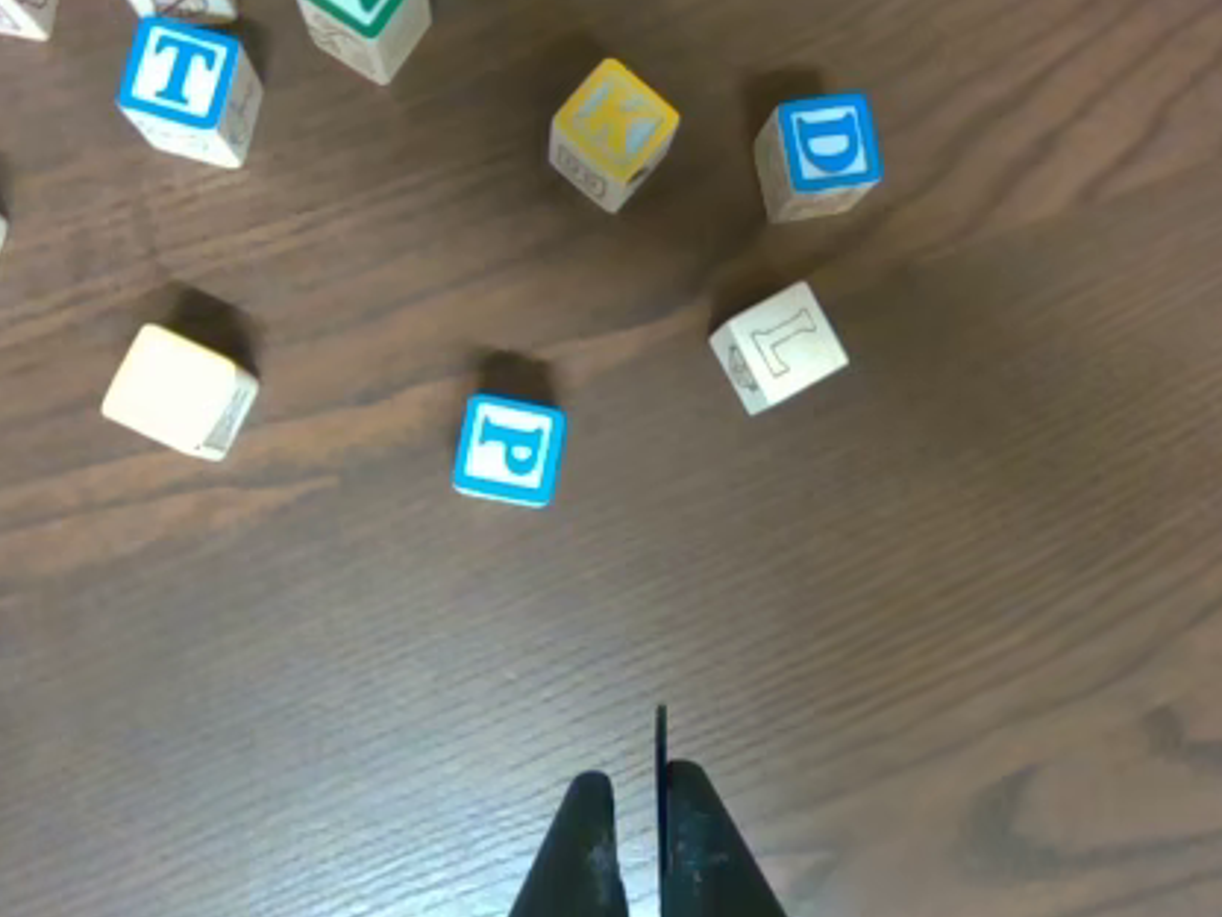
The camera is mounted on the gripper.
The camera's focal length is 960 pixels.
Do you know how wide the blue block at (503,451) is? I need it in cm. 3.1 cm.
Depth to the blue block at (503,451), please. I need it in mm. 293 mm.
